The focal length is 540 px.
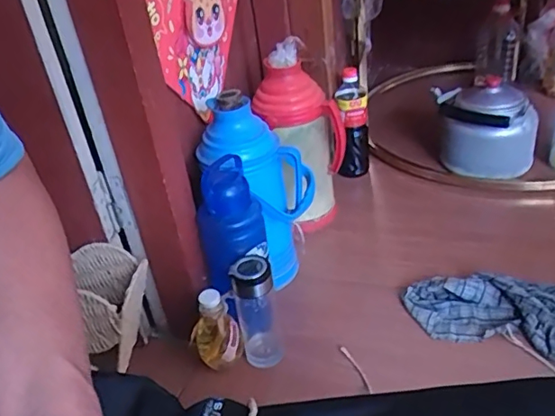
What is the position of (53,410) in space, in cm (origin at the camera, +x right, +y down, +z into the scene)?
(-10.9, 9.9, 26.5)

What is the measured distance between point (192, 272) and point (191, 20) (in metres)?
0.419

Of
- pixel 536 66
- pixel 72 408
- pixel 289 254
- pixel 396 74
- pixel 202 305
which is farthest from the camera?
pixel 396 74

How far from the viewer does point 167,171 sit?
0.774m

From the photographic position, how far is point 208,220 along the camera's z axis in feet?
2.735

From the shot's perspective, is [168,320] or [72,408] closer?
[72,408]

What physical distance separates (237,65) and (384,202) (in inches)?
17.58

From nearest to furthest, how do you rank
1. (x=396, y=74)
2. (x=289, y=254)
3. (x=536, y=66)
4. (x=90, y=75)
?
(x=90, y=75), (x=289, y=254), (x=536, y=66), (x=396, y=74)

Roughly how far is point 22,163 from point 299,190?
669 millimetres

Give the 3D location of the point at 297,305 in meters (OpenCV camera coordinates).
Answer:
(0.038, 0.182, 1.010)

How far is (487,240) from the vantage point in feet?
3.671

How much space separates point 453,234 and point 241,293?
1.762 feet

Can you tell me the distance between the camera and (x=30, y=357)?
28.5 cm

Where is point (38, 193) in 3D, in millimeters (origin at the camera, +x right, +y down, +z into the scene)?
(-161, -10, 366)

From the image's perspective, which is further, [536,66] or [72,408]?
[536,66]

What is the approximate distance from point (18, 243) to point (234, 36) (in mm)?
871

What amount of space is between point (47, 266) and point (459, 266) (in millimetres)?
922

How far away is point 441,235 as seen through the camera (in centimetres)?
114.0

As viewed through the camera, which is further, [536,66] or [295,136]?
[536,66]

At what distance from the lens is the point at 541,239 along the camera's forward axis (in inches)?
43.00

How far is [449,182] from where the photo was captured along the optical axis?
1.279m

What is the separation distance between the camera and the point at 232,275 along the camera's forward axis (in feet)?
2.665

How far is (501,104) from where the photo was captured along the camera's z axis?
1.214m
